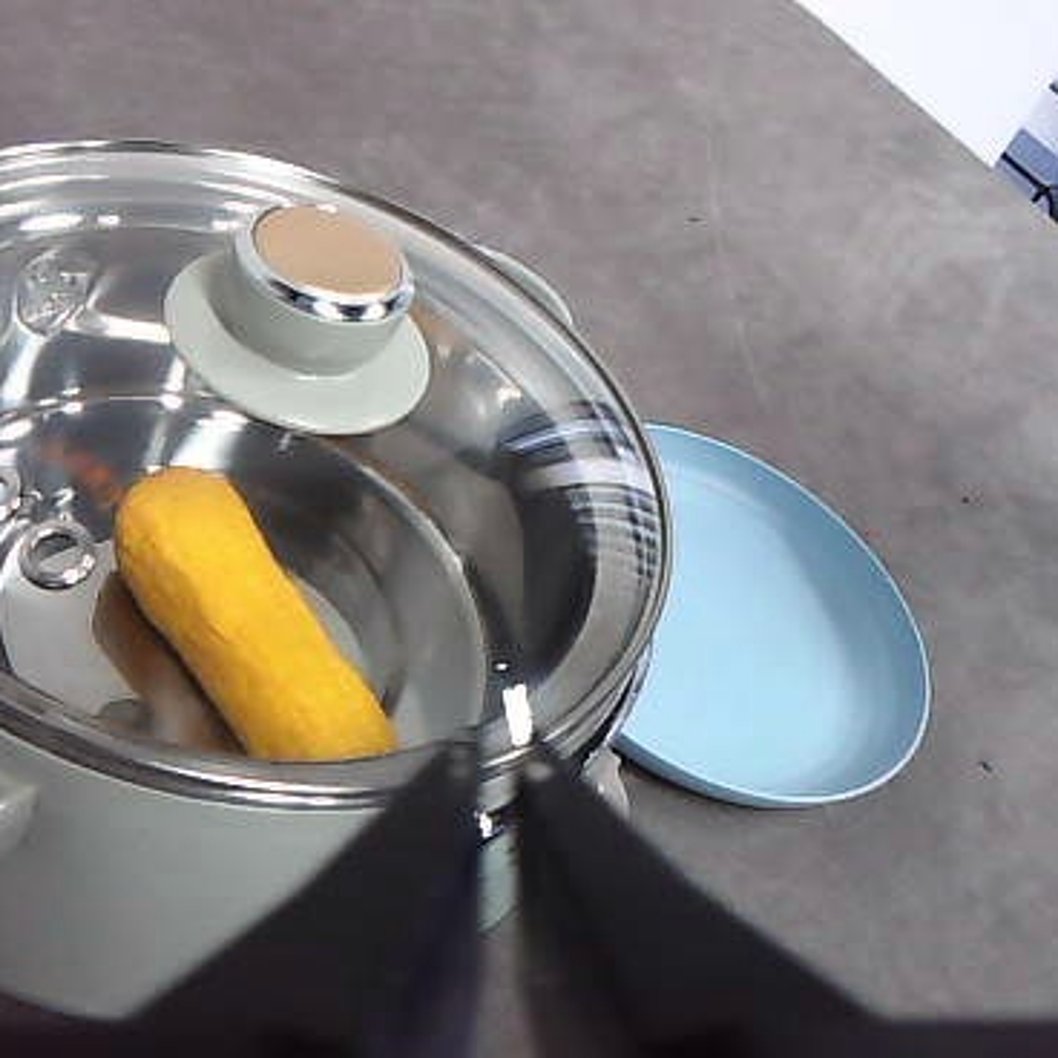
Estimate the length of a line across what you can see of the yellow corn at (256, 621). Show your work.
True span ≈ 4.0 cm
Opposite edges: (188, 668), (304, 589)
Apparent span = √((304 - 188)² + (668 - 589)²) = 140 px
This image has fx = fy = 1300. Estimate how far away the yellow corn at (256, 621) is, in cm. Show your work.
Distance from the camera = focal length · true span / apparent span = 1300 · 4.0 / 140 = 37.1 cm
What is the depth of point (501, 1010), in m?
0.41
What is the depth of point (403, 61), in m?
0.82
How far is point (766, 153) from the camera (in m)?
0.91
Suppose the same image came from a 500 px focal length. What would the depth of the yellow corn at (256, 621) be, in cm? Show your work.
Distance from the camera = focal length · true span / apparent span = 500 · 4.0 / 140 = 14.3 cm
